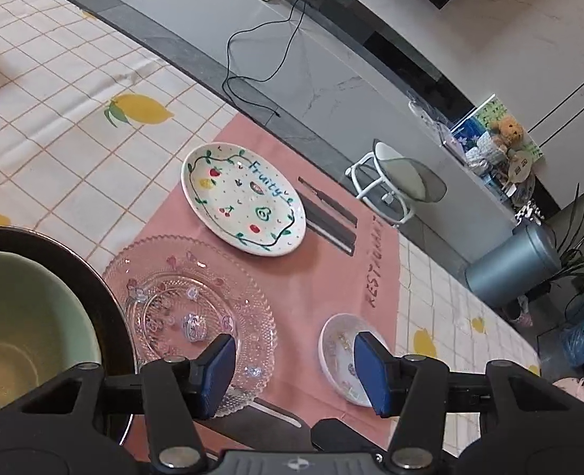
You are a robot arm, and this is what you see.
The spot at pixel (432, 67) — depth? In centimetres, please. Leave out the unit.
146.5
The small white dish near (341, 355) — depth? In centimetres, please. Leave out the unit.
35.5
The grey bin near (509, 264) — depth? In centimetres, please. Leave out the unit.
143.2
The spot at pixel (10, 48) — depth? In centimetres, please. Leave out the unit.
31.4
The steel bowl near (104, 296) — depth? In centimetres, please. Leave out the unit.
16.3
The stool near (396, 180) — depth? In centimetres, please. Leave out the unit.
122.2
